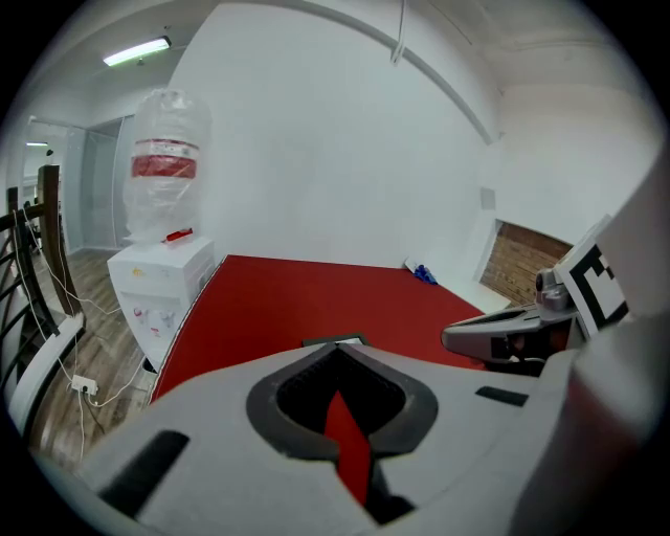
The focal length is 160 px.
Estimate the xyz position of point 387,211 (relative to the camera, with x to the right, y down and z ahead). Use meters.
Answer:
(0.291, -0.313, 0.823)

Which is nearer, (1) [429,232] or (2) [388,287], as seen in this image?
(2) [388,287]

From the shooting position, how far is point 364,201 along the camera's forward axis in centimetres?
75.7

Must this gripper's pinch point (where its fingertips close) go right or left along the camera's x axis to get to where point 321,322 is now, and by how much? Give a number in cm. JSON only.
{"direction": "left", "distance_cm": 4.3}

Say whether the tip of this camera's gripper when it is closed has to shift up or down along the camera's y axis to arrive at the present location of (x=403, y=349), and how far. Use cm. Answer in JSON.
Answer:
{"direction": "down", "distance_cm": 15.7}

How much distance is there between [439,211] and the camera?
94.3 cm

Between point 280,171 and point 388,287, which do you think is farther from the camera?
point 388,287

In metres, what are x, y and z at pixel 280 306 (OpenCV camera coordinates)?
(-0.156, 0.107, 0.427)

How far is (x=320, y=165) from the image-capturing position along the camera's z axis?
24.60 inches

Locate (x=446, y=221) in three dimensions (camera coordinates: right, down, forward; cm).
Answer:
(81.8, -34.7, 99.8)

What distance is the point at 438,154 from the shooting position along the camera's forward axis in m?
0.775

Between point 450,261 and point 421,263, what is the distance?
376 mm

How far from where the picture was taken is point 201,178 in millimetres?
476

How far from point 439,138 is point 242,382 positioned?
1.319 meters

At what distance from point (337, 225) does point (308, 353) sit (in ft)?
2.375

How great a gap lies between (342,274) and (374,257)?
282 mm

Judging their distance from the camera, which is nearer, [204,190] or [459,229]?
[204,190]

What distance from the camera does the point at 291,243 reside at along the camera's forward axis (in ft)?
2.365

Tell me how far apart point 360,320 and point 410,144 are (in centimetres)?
95.2

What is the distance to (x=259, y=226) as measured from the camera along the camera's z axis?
2.109 feet

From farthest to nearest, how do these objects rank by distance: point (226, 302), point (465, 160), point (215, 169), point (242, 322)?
point (465, 160) → point (215, 169) → point (226, 302) → point (242, 322)

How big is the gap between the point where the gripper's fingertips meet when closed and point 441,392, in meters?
0.073

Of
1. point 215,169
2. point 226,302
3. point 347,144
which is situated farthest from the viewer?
point 347,144

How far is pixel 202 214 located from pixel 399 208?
0.981 metres

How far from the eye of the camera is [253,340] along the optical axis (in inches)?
11.71

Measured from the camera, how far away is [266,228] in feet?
2.155

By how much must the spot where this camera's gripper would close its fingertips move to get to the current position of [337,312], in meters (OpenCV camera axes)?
(-0.001, 0.078, 0.350)
